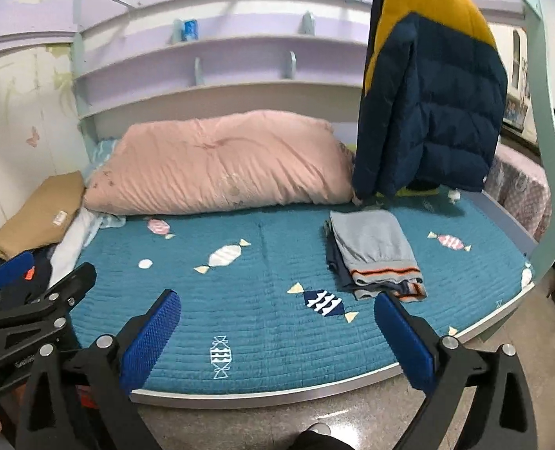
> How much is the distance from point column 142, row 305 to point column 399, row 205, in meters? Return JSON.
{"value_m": 0.905}
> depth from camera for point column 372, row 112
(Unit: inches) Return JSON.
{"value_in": 20.9}
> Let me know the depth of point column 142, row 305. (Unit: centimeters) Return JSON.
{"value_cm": 49.8}
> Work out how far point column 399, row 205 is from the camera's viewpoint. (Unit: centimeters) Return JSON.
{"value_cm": 84.1}
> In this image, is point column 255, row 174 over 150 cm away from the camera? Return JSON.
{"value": false}
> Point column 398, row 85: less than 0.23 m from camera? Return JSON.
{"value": false}
